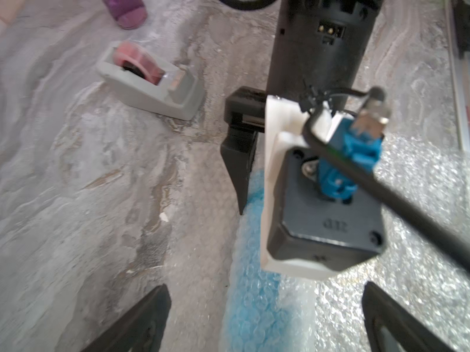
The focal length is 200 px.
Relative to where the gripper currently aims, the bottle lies 8 inches to the left and 7 inches up.
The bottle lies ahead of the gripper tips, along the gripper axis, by 12 inches.
